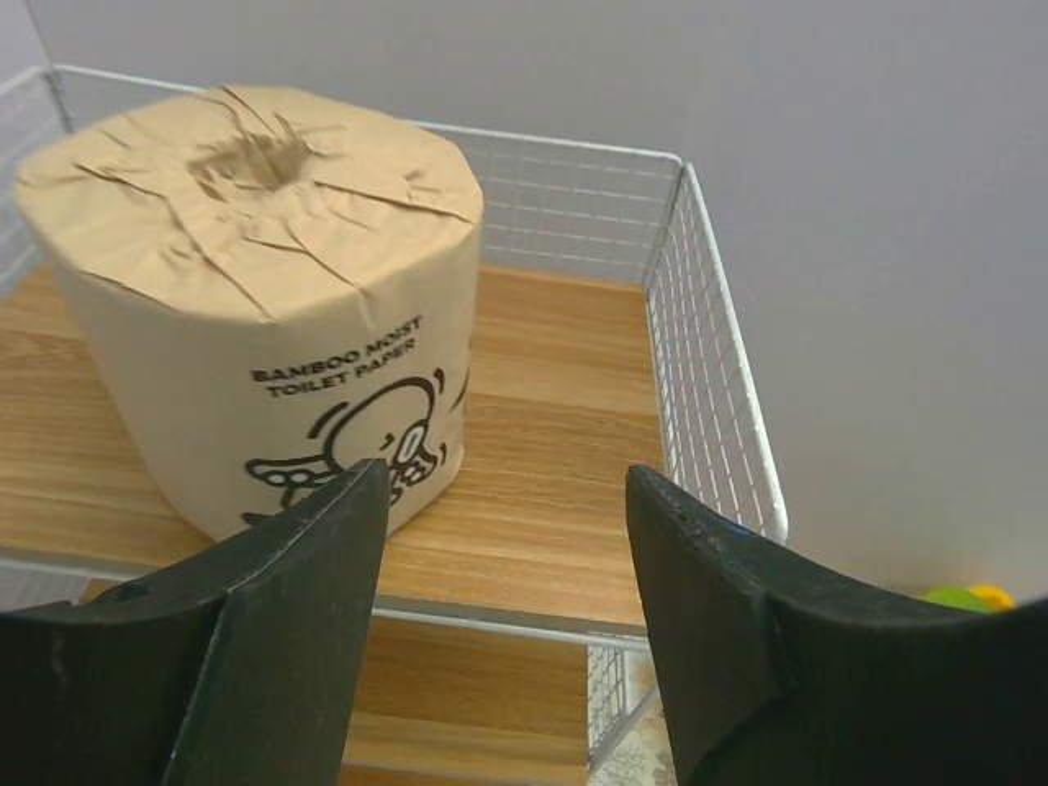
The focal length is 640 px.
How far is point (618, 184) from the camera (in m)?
0.30
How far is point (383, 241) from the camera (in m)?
0.15
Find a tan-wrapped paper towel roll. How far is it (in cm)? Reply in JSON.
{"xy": [264, 249], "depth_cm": 14.1}
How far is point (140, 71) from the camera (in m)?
0.37
